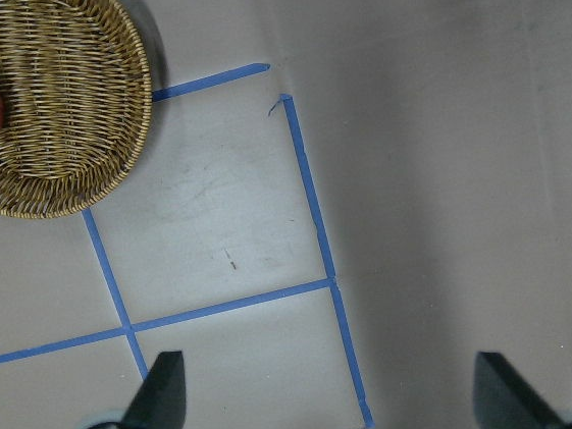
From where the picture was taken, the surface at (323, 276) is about 509 millimetres away.
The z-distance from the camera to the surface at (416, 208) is 491 millimetres.
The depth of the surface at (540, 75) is 459 millimetres.
